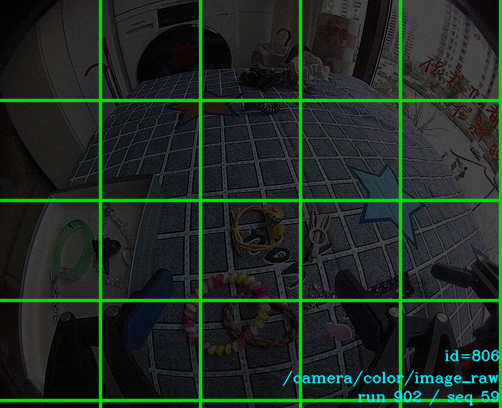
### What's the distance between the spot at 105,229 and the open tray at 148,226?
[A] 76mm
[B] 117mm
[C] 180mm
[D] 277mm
[A] 76mm

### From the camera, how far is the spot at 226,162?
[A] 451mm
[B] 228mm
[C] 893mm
[B] 228mm

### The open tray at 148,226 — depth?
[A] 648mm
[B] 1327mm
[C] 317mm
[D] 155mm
[D] 155mm

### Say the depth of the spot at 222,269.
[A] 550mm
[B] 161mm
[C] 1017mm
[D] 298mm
[B] 161mm

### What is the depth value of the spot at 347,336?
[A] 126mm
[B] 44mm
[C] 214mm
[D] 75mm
[A] 126mm

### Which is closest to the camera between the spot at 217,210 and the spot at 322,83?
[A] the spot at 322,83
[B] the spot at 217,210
[B] the spot at 217,210

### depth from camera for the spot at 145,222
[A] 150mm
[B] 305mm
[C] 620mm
[A] 150mm

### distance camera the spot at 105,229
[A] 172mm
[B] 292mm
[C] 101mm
[A] 172mm

